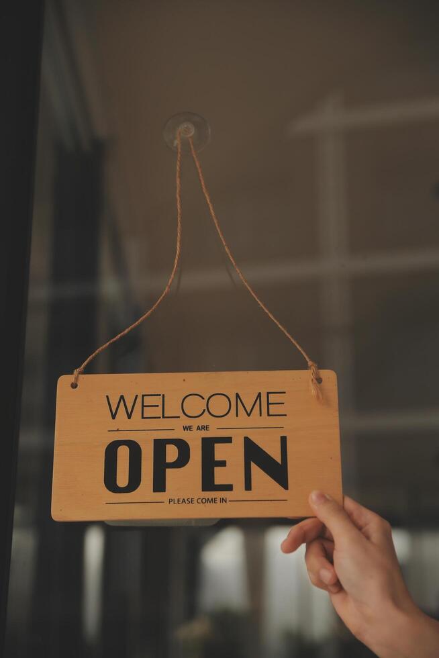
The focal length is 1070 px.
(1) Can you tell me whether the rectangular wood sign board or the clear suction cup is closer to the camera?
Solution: That would be the rectangular wood sign board.
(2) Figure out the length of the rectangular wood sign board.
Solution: It's 21.8 centimeters long.
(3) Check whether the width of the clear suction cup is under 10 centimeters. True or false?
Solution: True
